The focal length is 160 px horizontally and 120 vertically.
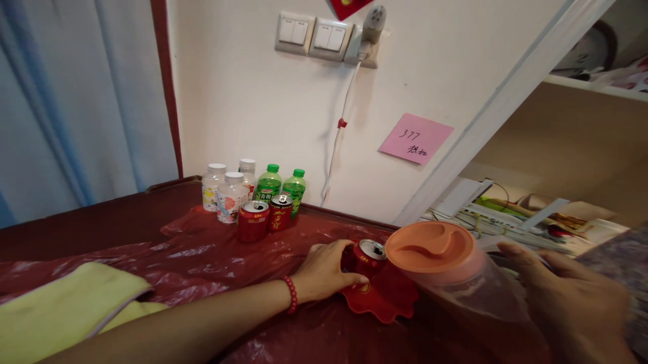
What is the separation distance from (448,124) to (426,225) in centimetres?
36.1

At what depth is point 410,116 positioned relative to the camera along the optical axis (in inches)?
16.42

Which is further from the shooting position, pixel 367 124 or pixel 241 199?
pixel 367 124

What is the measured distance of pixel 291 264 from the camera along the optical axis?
1.092ft

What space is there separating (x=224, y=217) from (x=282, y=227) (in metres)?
0.15

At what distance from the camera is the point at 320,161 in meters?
0.51

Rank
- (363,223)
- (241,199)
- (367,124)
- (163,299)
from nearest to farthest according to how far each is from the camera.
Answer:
(163,299), (241,199), (367,124), (363,223)

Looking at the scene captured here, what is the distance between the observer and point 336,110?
1.434 feet

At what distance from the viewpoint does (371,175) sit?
0.50m

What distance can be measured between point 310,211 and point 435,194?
16.31 inches

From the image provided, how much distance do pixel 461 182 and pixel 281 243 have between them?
0.61 m

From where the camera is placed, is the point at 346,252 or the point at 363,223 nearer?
the point at 346,252

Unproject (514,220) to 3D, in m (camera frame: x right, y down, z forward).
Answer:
(0.781, 0.206, 0.639)

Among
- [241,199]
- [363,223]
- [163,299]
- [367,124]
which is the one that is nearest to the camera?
[163,299]

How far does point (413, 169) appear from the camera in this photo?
18.87 inches

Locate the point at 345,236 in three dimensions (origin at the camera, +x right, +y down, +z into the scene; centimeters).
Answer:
(7.9, 21.2, 46.4)

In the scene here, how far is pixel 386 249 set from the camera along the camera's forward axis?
265mm

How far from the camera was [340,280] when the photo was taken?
24.9 centimetres

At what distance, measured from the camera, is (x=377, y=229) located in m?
0.53

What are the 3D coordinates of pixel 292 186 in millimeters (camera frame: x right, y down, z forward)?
(-81, 19, 483)

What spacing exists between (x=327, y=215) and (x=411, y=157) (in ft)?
1.16

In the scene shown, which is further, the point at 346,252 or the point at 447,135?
the point at 447,135

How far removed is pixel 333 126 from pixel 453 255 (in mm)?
437
